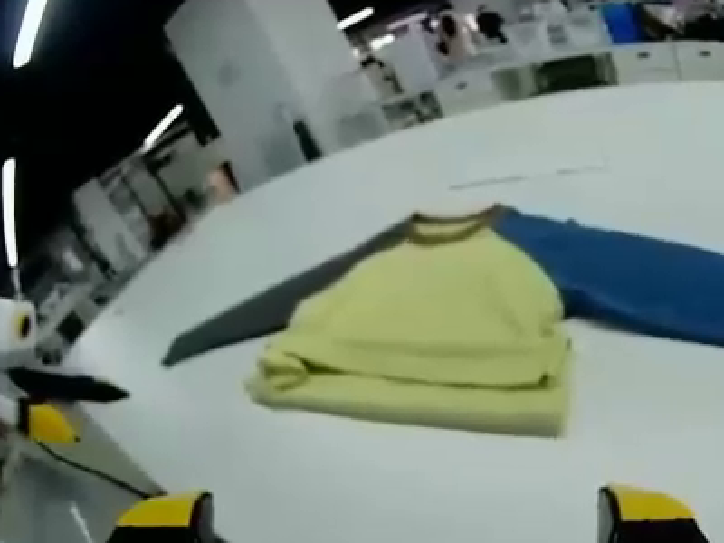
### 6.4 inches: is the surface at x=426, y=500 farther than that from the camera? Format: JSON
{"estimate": true}

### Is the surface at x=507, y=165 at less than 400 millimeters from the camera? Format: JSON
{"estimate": false}

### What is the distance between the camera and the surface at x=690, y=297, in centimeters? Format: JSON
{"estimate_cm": 21.9}

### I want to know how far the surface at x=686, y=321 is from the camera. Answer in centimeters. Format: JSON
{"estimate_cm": 20.6}

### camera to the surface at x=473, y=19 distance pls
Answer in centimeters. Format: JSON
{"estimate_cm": 520.5}

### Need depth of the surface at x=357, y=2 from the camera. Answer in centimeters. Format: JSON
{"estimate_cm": 493.8}

